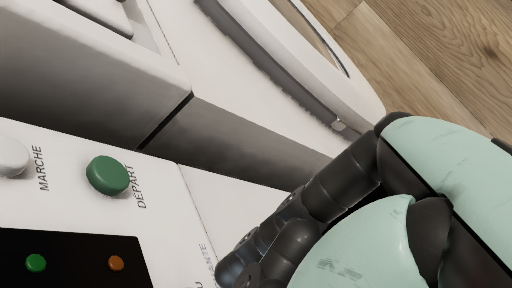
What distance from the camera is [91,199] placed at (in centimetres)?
16.2

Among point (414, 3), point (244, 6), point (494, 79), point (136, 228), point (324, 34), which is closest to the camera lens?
point (136, 228)

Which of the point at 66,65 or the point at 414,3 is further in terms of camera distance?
the point at 414,3

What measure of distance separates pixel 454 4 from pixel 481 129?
27.8cm

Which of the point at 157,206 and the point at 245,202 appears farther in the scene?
the point at 245,202

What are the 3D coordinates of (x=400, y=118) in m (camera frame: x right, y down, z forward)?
(0.038, -0.007, 0.113)

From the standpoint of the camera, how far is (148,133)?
24.6 cm

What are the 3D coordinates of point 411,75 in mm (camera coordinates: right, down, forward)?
(333, -146, 913)

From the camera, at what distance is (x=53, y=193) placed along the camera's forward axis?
0.151 m

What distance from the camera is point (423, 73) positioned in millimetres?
899

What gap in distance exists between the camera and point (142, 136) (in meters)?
0.246

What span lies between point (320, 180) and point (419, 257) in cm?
5.6

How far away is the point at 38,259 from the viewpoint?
0.125 m

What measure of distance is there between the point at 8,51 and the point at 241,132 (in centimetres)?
14.8

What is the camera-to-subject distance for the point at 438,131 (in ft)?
0.310

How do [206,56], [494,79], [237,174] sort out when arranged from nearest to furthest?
[206,56], [237,174], [494,79]

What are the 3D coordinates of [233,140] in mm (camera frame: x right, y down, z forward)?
(-15, -2, 289)

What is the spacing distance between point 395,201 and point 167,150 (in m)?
0.204

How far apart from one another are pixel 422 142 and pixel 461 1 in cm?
93.3

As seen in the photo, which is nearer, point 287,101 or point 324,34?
point 287,101

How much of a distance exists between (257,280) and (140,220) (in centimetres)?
7.8

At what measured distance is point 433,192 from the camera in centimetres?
8.1

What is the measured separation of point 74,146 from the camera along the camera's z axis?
175 mm
